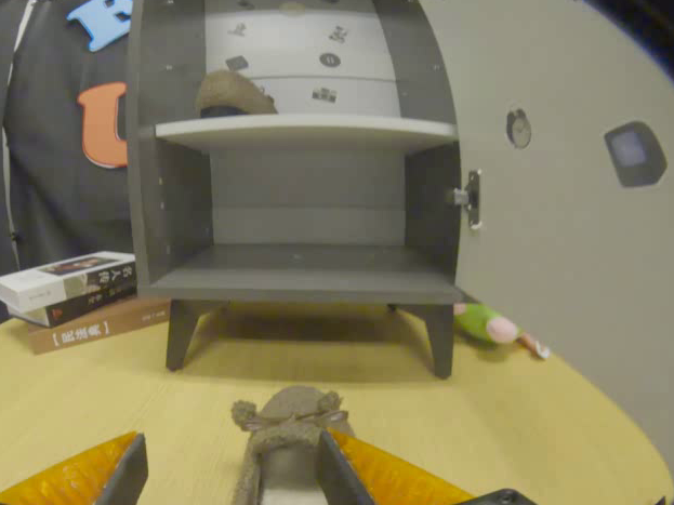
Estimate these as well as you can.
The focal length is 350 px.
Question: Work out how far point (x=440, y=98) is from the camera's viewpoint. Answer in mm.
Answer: About 408 mm.

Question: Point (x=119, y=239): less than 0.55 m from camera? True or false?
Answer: False.

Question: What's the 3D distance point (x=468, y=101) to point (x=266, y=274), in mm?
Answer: About 331 mm.

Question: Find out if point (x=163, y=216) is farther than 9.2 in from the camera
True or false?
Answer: True.

